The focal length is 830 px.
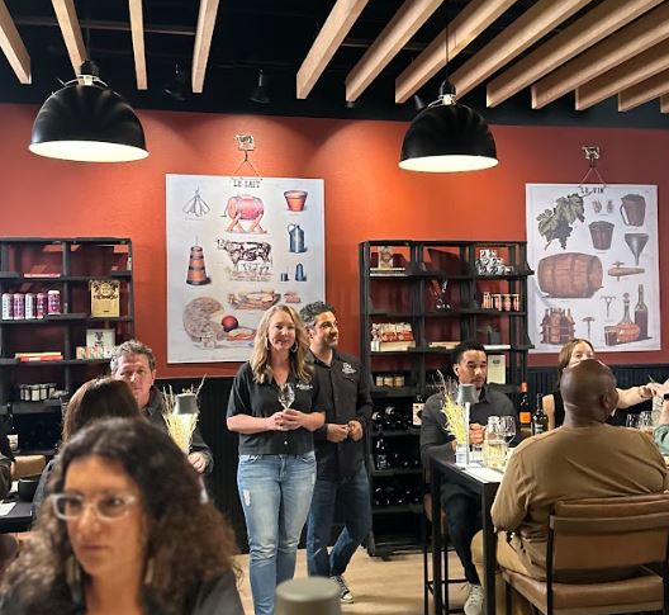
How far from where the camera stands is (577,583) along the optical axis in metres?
3.29

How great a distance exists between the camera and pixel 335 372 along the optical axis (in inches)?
198

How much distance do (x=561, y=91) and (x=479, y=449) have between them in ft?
10.1

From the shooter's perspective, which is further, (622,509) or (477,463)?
(477,463)

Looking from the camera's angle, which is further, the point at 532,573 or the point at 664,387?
the point at 664,387

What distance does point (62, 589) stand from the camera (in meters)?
1.64

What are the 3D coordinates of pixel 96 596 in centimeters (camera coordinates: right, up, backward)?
(-45, -55, -163)

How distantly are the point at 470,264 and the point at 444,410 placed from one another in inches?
87.7

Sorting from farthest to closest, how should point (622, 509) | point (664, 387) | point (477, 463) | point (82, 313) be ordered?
1. point (82, 313)
2. point (664, 387)
3. point (477, 463)
4. point (622, 509)

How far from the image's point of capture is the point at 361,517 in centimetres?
511

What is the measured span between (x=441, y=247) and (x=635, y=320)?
1.94m

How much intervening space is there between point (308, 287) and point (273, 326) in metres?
2.54

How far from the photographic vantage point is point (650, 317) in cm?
737

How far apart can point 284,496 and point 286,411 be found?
458 mm

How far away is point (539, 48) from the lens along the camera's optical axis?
18.2 feet

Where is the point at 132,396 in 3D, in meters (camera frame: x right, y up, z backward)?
(-0.70, -0.31, -2.95)

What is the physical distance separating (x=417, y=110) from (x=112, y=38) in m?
2.46

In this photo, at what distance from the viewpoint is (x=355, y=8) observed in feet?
15.1

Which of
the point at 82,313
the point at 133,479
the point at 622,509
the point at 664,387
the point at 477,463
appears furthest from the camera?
the point at 82,313

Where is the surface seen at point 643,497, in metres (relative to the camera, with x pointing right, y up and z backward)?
(1.19, -0.73, -3.17)

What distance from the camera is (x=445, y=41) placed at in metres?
5.20

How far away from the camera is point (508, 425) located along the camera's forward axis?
4167 millimetres
